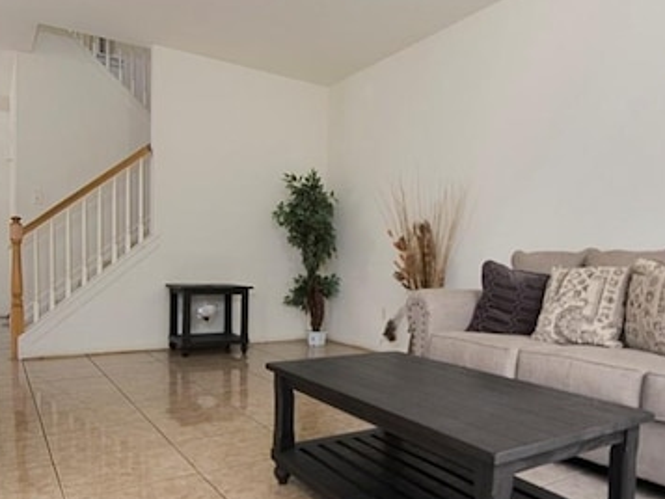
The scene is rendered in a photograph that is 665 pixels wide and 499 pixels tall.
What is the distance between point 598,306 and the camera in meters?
2.58

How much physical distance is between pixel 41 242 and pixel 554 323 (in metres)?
5.01

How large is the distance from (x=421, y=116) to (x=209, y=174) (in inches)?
86.1

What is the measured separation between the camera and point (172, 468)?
2.53m

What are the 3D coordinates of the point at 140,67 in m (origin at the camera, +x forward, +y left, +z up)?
(6.37, 2.10, 2.03)

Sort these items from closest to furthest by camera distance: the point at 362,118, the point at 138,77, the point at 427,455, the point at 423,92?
the point at 427,455 < the point at 423,92 < the point at 362,118 < the point at 138,77

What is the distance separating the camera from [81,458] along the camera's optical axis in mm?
2673

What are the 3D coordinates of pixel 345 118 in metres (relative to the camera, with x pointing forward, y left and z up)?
(5.73, -0.15, 1.36)

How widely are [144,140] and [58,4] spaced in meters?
2.10

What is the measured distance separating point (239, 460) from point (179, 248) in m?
3.20

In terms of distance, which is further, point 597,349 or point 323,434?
point 323,434

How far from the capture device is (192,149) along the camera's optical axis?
18.0ft

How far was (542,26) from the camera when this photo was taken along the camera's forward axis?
3470 mm

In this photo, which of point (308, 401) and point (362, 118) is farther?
point (362, 118)

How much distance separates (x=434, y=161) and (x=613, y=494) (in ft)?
10.3

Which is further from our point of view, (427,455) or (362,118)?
(362,118)

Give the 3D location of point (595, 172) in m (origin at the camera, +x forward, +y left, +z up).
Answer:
(3.17, -1.55, 0.46)

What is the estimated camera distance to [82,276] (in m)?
5.33

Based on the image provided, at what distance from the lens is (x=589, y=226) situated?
10.5 ft

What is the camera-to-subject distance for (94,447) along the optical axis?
2.81 metres

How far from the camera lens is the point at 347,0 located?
3.91 meters

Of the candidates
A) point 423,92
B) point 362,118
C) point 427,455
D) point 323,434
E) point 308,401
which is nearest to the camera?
point 427,455

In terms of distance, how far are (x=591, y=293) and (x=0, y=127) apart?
785cm
